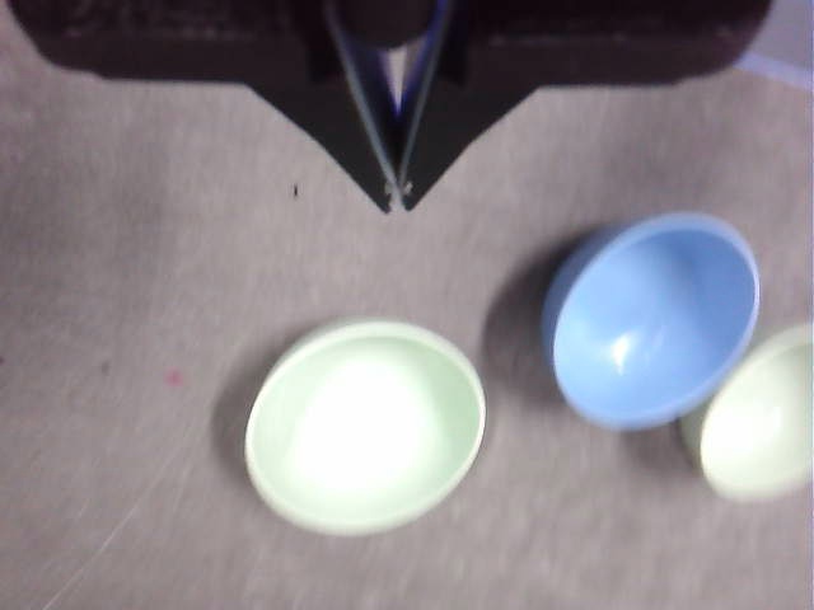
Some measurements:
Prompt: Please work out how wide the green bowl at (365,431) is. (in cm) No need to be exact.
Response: 14 cm

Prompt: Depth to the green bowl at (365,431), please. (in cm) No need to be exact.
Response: 38 cm

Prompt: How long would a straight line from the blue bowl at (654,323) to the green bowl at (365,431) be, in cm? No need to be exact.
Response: 21 cm

